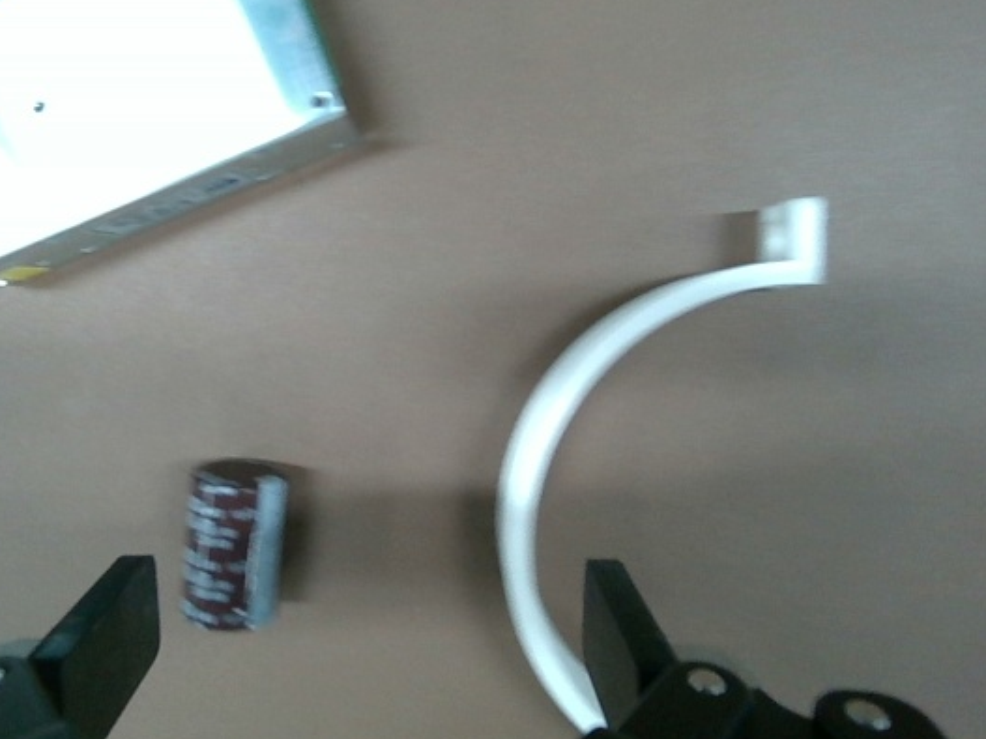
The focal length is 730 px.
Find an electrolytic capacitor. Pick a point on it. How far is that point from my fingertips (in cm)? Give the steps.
Where the fingertips would meet: at (370, 598), depth ≈ 16.4 cm
Electrolytic capacitor: at (236, 543), depth ≈ 21.6 cm
Forward = object depth - fingertip depth = 21.6 - 16.4 = 5.2 cm
Right of the fingertips ≈ -4.3 cm
Down from the fingertips ≈ 0.3 cm
Total distance = sqrt(forward^2 + right^2 + down^2) = sqrt(5.2^2 + (-4.3)^2 + 0.3^2) = 6.8 cm
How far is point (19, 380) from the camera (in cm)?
24.5
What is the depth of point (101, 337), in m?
0.242
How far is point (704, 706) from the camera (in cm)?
9.9
